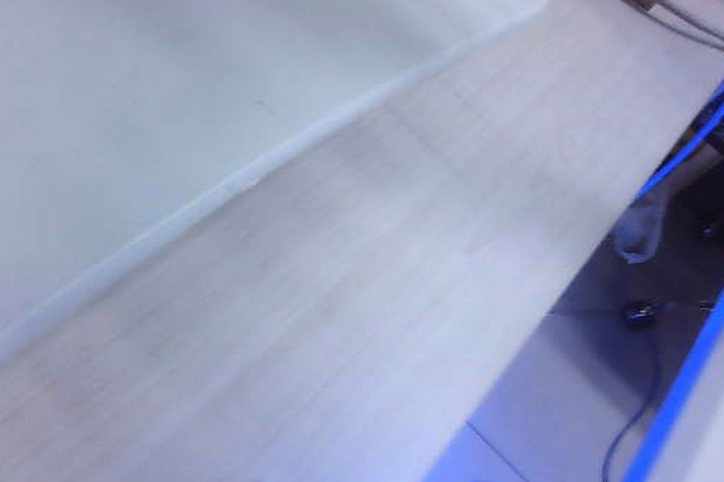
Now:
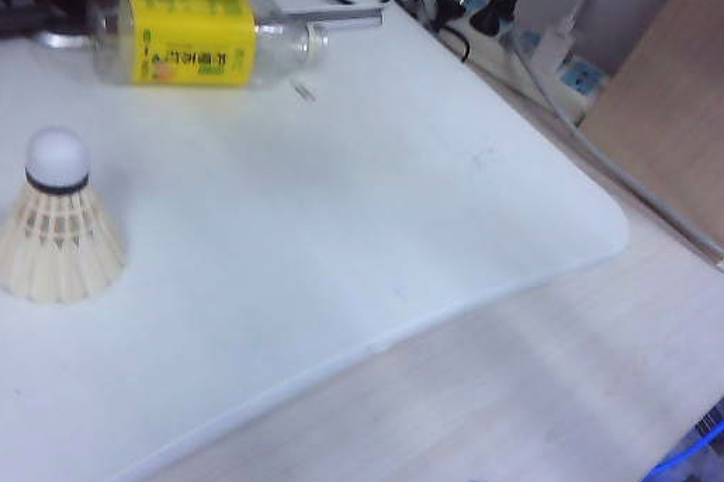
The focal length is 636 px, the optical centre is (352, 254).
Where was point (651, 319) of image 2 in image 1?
[577, 89]
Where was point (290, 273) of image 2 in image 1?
[103, 97]
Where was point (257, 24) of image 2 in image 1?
out of view
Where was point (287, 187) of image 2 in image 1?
out of view
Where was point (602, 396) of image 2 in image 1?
[526, 191]
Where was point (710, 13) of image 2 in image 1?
out of view
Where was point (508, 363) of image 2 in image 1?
[417, 169]
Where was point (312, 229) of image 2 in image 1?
[129, 28]
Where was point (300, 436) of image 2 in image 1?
[165, 306]
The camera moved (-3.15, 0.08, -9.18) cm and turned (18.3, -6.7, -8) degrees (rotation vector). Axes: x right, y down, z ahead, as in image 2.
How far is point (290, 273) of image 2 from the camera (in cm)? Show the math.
Match in image 1: (103, 97)
Lens distortion: small
Corrected for the turn = (103, 97) rotated by (-18.3, 6.7, 8) degrees = (201, 279)
Disparity in x = 201 - 290 = -89 px
Pixels from centre = 201 - 352 = -151 px
Depth = (focal length × move right - pixels from centre × move ahead) / disparity = (636 × (-3.15) - (-151) × (-9.18)) / (-89) = (-2003.4 - 1386.18) / (-89) = -3389.58 / (-89) = 38.1 cm
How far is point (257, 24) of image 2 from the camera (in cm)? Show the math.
Match in image 1: out of view, so can't triangulate
Estimated depth ≈ 45.5 cm
